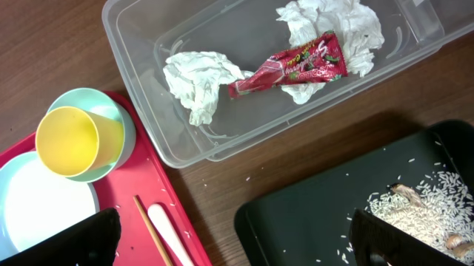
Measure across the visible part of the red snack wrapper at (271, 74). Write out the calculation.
Real span ≈ 13.3 cm
Opposite edges: (229, 89), (341, 52)
Apparent span = √((341 - 229)² + (89 - 52)²) = 118 px
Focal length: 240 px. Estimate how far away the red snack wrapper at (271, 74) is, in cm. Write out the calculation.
Distance from the camera = focal length × real span / apparent span = 240 × 13.3 / 118 = 27.1 cm
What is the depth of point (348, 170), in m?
0.291
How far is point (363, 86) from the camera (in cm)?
29.2
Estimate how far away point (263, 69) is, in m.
0.280
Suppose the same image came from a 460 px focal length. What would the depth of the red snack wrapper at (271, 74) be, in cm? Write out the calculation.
Distance from the camera = focal length × real span / apparent span = 460 × 13.3 / 118 = 51.8 cm
